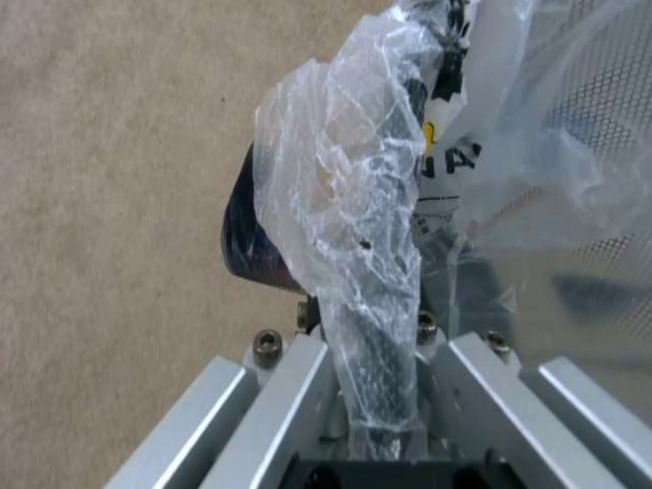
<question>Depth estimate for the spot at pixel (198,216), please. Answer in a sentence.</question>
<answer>That's 45.9 centimetres.</answer>
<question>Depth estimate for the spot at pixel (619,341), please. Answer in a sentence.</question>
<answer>That's 23.2 centimetres.</answer>
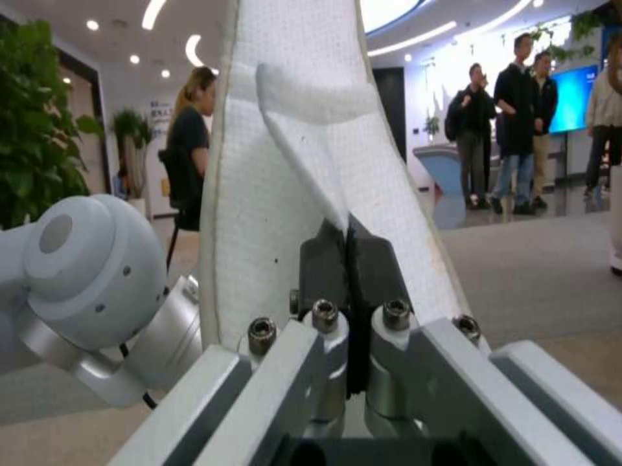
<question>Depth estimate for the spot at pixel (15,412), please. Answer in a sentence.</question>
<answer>That's 126.9 centimetres.</answer>
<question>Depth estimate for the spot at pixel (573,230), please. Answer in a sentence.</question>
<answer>That's 282.9 centimetres.</answer>
